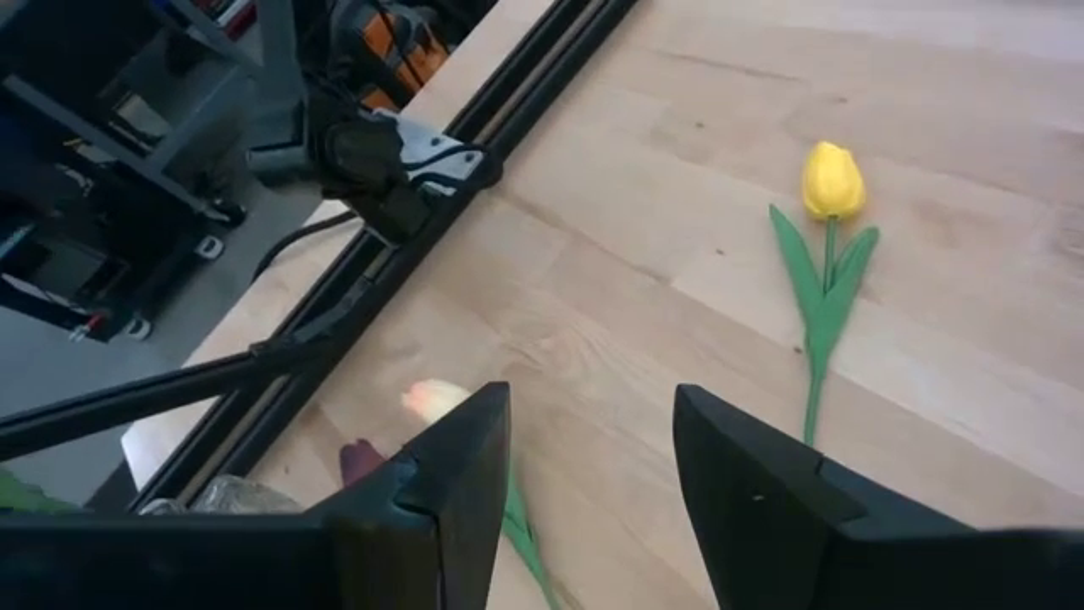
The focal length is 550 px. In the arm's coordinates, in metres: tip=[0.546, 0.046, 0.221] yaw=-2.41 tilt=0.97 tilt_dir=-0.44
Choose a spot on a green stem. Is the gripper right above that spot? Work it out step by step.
Green stem: at (834, 221)
Where the gripper would land: (777, 531)
Gap right in the picture ≈ 0.066 m
Gap up in the picture ≈ 0.174 m
Picture right, in the arm's axes = (cos(yaw), sin(yaw)) = (cos(-2.41), sin(-2.41)) = (-0.744, -0.668)
Picture up, in the arm's axes = (-sin(yaw), cos(yaw)) = (0.668, -0.744)
Move = gap right · picture right + gap up · picture up = 0.066 · (-0.744, -0.668) + 0.174 · (0.668, -0.744) = (0.067, -0.174) m
Target = tip + move = (0.546, 0.046) + (0.067, -0.174) = (0.613, -0.128) m
Length of the move = √(0.067² + (-0.174)²) = 0.186 m
Lined up (within 0.02 m)? 0.186 ≥ 0.02, so no
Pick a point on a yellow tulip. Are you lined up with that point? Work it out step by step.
Yellow tulip: at (834, 187)
Where the gripper would land: (777, 531)
Gap right in the picture ≈ 0.071 m
Gap up in the picture ≈ 0.184 m
Picture right, in the arm's axes = (cos(yaw), sin(yaw)) = (cos(-2.41), sin(-2.41)) = (-0.744, -0.668)
Picture up, in the arm's axes = (-sin(yaw), cos(yaw)) = (0.668, -0.744)
Move = gap right · picture right + gap up · picture up = 0.071 · (-0.744, -0.668) + 0.184 · (0.668, -0.744) = (0.070, -0.184) m
Target = tip + move = (0.546, 0.046) + (0.070, -0.184) = (0.616, -0.138) m
Length of the move = √(0.070² + (-0.184)²) = 0.197 m
Lined up (within 0.02 m)? 0.197 ≥ 0.02, so no
